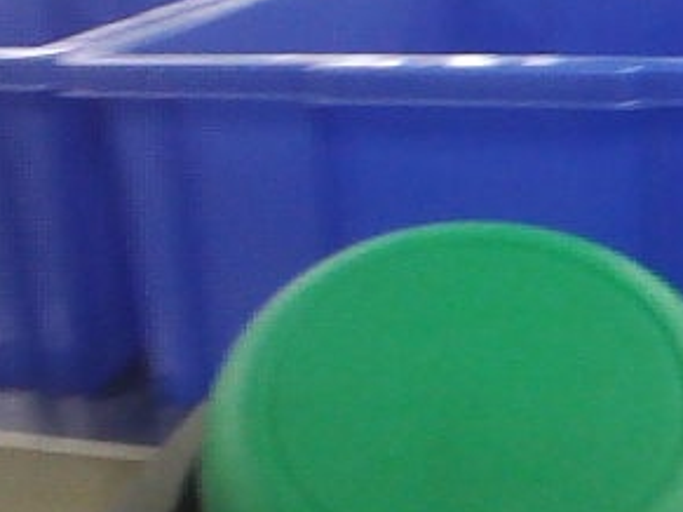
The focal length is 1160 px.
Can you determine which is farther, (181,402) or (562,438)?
(181,402)

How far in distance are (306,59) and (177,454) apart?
1.151 ft

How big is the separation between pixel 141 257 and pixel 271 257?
0.207ft

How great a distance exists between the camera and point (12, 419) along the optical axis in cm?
54.1

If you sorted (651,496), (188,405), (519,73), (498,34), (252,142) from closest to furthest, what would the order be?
(651,496) < (519,73) < (252,142) < (188,405) < (498,34)

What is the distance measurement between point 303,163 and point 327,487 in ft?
1.284

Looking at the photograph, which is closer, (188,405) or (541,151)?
(541,151)

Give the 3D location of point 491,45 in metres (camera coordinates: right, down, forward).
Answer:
(0.115, -0.162, 0.877)

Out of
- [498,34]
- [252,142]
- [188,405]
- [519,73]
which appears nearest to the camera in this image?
[519,73]

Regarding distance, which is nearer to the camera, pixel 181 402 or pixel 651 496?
pixel 651 496

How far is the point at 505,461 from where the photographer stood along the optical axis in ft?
0.266

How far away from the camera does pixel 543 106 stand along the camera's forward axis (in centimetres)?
40.8

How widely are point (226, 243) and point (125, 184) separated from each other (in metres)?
0.052

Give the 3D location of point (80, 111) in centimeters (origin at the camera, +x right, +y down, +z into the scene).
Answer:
(-11.2, -6.3, 51.6)

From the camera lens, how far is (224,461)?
3.38 inches

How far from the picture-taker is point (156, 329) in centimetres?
53.1

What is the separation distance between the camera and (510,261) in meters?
0.096

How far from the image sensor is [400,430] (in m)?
0.084

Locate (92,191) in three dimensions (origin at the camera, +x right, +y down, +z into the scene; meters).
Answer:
(-0.110, -0.029, 0.531)

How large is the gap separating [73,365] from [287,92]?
0.184 m

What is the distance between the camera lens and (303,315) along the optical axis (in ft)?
0.309

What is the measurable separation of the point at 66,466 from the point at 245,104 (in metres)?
0.170

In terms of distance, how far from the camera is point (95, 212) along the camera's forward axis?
0.535 metres
